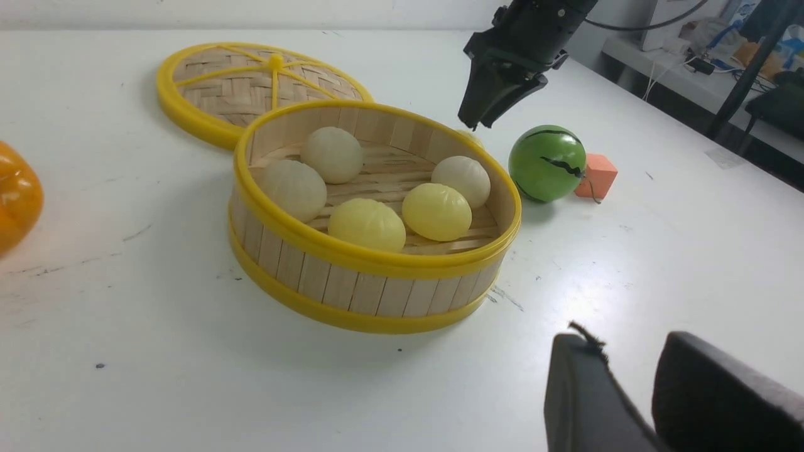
To put the steamer basket at (364, 289) where the watermelon ball is, should it go right or left in the photo?
a: left
b: right
b
Would the robot find the steamer basket at (364, 289) too wide for its fingers, which open to 100 mm?
a: Yes
b: No
a
Taking the steamer basket at (364, 289) as the starting point, is the watermelon ball up or down in the frame?
a: down
b: up
b
